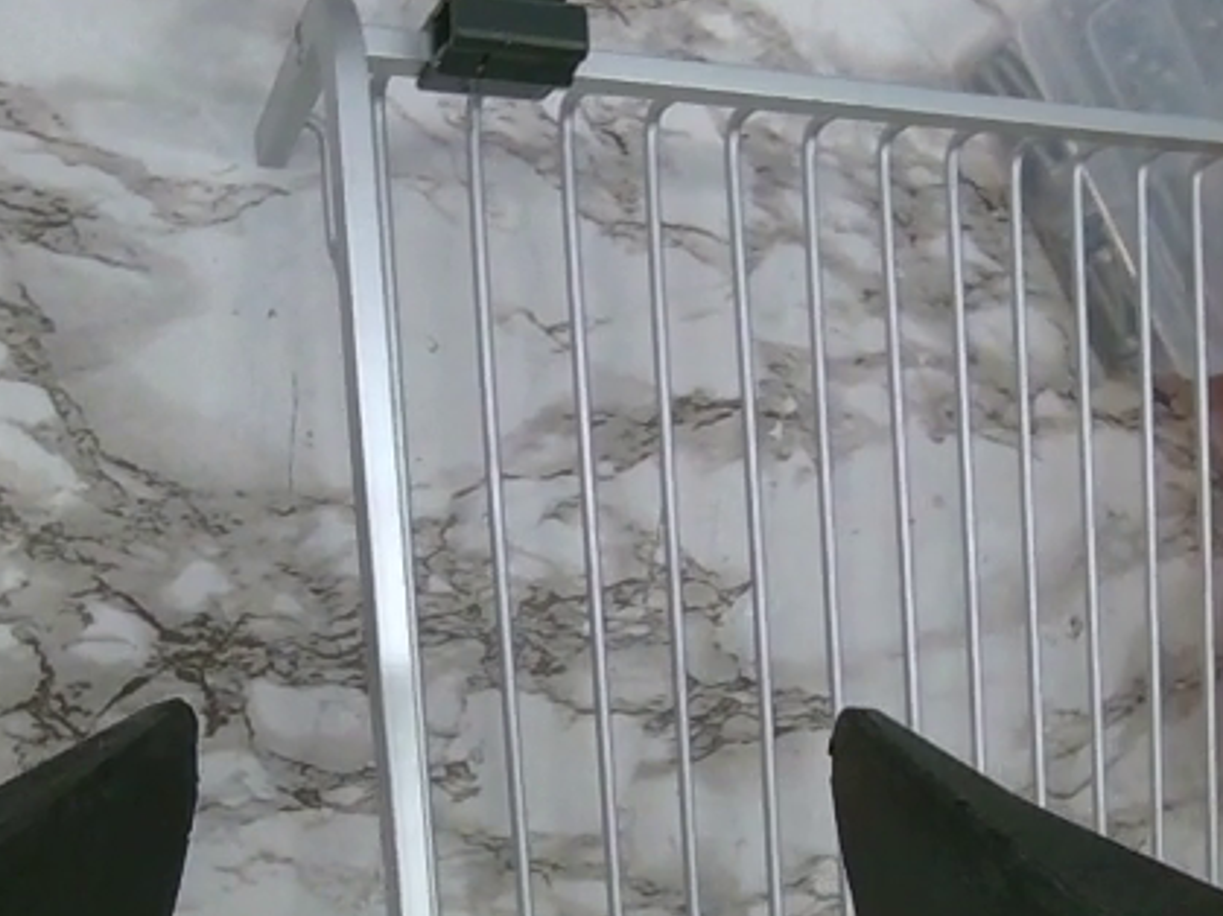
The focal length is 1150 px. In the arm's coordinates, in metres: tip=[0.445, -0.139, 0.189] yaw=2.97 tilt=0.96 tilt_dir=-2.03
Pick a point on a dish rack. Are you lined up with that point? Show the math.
Dish rack: pixel (856, 474)
Where the gripper would land, going straight down: (381, 700)
Offset right in the picture ≈ 0.177 m
Offset up in the picture ≈ 0.063 m
Picture right, in the arm's axes = (cos(yaw), sin(yaw)) = (cos(2.97), sin(2.97)) = (-0.985, 0.171)
Picture up, in the arm's axes = (-sin(yaw), cos(yaw)) = (-0.171, -0.985)
Move = offset right × picture right + offset up × picture up = 0.177 × (-0.985, 0.171) + 0.063 × (-0.171, -0.985) = (-0.185, -0.032) m
Target = tip + move = (0.445, -0.139) + (-0.185, -0.032) = (0.260, -0.171) m
Length of the move = √((-0.185)² + (-0.032)²) = 0.188 m
Lined up (within 0.02 m)? 0.188 ≥ 0.02, so no
